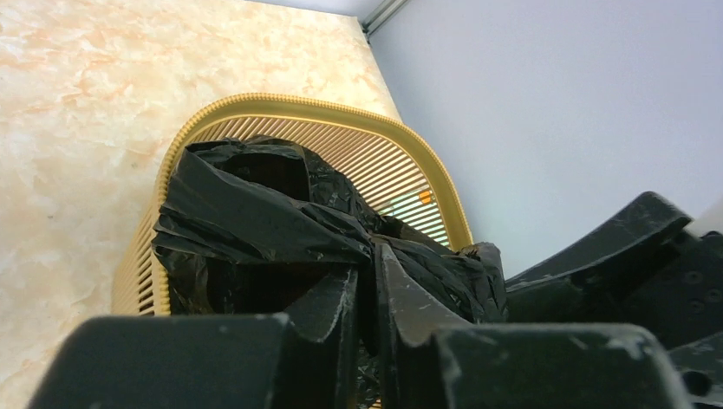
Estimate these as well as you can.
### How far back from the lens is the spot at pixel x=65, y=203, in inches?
~15.8 inches

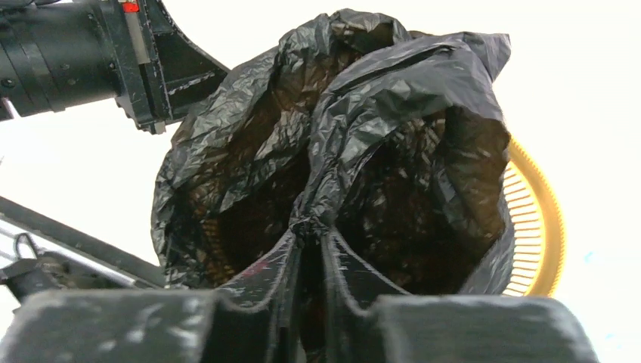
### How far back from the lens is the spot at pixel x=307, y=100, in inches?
~9.3 inches

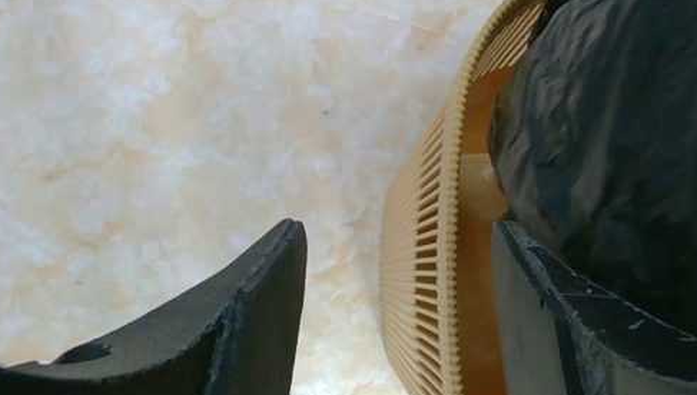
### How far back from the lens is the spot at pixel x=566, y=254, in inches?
~4.9 inches

